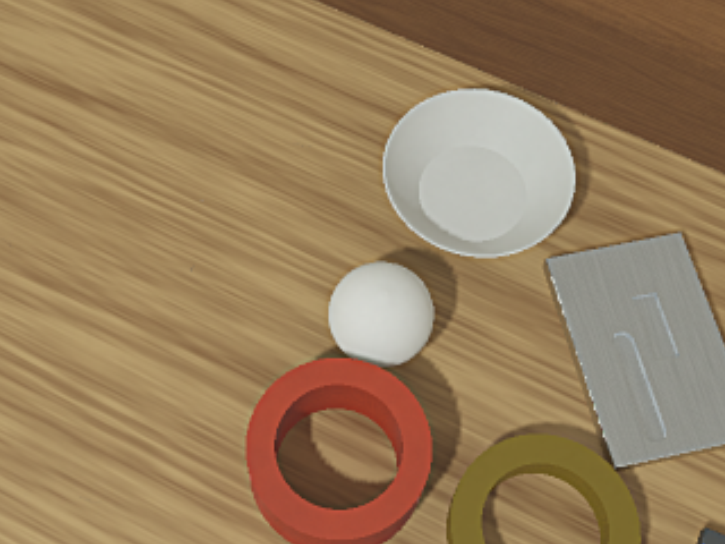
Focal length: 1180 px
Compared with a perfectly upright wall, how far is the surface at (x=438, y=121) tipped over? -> 39 degrees
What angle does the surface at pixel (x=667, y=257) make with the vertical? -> 90 degrees
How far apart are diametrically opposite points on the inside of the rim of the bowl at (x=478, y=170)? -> 125 mm
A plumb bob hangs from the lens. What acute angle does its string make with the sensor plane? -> 66 degrees
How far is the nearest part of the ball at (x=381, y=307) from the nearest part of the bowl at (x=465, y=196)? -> 25 mm
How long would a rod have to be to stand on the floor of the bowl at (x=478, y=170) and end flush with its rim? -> 32 mm
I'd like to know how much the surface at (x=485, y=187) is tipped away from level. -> 0 degrees
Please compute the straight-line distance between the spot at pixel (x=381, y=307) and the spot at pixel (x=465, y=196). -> 138 mm
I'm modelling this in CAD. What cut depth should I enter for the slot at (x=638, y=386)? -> 6 mm
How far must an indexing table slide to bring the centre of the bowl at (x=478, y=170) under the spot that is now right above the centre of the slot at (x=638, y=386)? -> 172 mm
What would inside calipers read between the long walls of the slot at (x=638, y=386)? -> 15 mm
